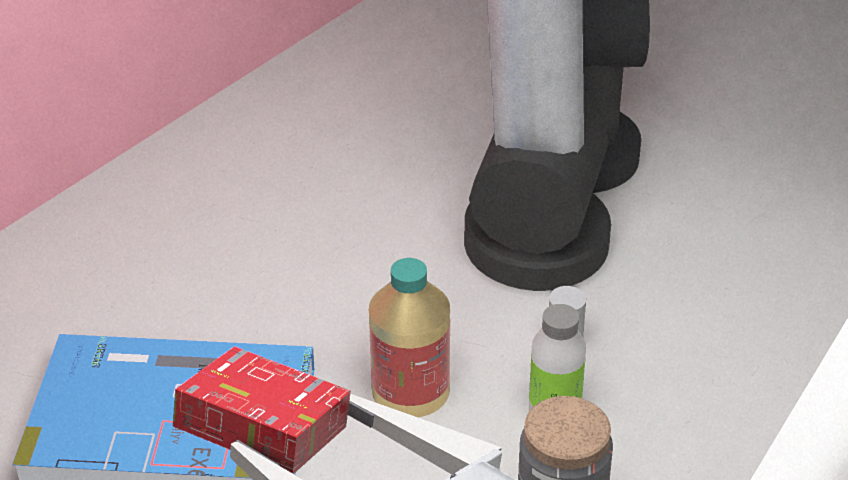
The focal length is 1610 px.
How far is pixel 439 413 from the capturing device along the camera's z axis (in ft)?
4.555

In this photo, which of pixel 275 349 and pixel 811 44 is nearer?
pixel 275 349

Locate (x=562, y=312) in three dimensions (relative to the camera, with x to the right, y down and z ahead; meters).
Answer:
(0.114, 0.060, 1.323)

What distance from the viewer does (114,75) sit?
63.60 inches

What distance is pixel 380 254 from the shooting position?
5.081 ft

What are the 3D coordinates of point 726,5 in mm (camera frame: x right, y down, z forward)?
(354, -275, 1885)

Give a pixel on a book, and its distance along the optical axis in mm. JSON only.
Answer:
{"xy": [127, 410], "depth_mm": 1353}

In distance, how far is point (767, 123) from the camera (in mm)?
1707

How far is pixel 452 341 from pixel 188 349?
237 millimetres

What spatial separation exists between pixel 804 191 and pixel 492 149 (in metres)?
0.355

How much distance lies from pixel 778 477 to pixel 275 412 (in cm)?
31.1

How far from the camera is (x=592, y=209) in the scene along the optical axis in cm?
154.4

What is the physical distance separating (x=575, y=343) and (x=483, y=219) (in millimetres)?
199

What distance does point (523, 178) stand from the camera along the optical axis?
4.709 feet

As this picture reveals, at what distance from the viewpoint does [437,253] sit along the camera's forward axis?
61.00 inches

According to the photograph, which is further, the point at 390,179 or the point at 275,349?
the point at 390,179

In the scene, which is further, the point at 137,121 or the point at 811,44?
the point at 811,44

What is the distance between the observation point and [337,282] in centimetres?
151.8
